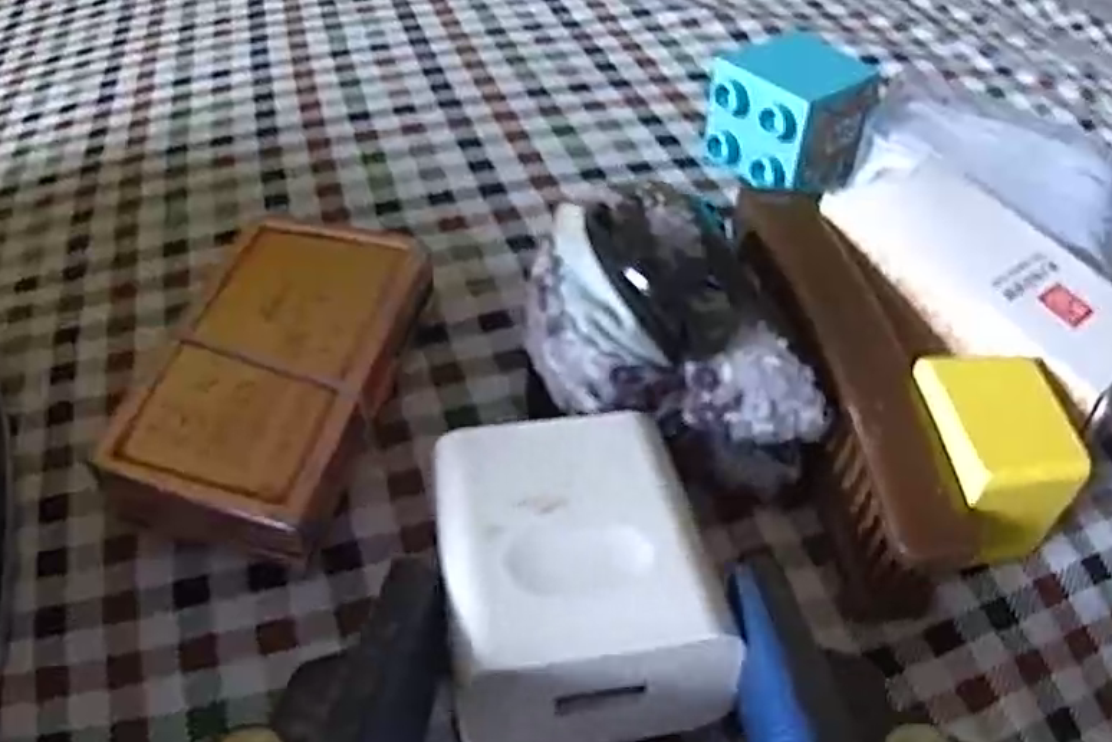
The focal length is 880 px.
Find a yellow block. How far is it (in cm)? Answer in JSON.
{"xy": [1004, 424], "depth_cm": 13.7}
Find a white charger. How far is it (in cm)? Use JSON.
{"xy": [589, 613], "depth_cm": 10.7}
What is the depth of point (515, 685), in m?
0.103
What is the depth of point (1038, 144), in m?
0.227
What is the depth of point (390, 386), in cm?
16.4
